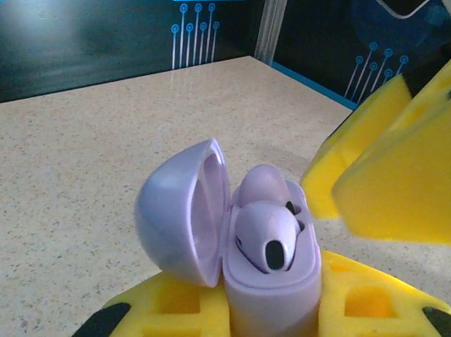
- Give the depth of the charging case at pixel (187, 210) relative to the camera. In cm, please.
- 6 cm
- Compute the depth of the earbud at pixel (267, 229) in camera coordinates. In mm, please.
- 62 mm
